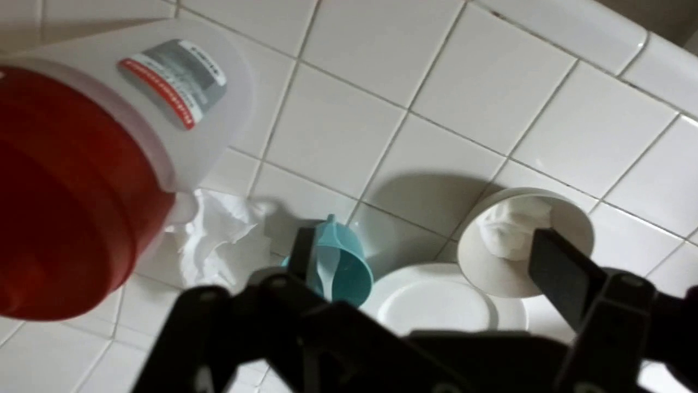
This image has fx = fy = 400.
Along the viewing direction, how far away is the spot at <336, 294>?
about 0.452 metres
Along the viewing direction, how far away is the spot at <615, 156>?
about 0.385 metres
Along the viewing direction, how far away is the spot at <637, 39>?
about 0.333 metres
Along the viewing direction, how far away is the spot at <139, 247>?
about 0.191 metres
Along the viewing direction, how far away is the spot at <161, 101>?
about 0.219 metres
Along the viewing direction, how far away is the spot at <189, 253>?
about 0.443 metres
